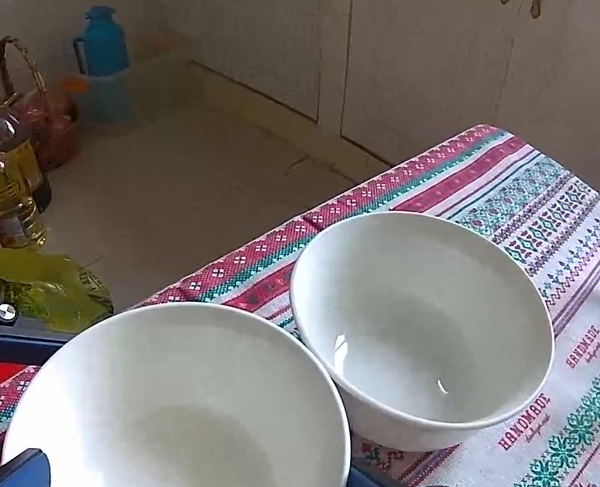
When you look at this photo, can you tell me which of the two, point (266, 34) or point (450, 327), is positioned farther away from the camera that took it? -> Point (266, 34)
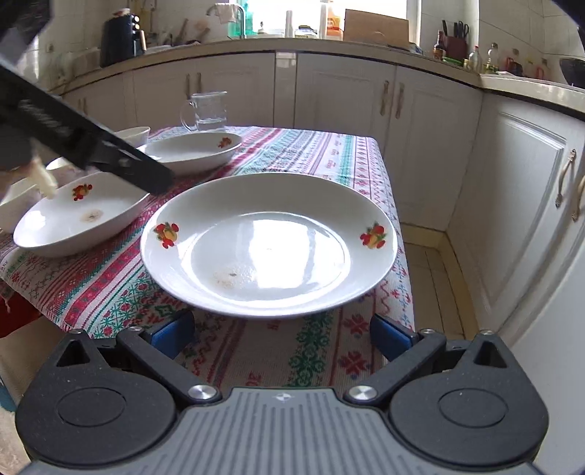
When you look at this photo, can you tell me which of the two, point (455, 145) or point (79, 149), is positioned farther away from the camera that took it? -> Point (455, 145)
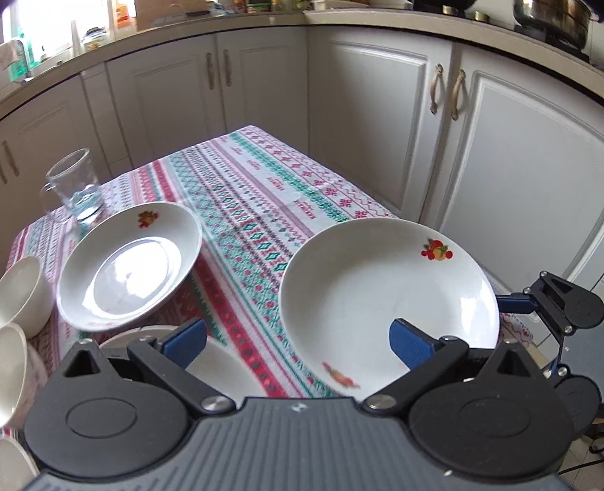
When you look at this photo, can you tell me which of the two, point (287, 56) or point (435, 116), is positioned farther away from the camera that took it? -> Point (287, 56)
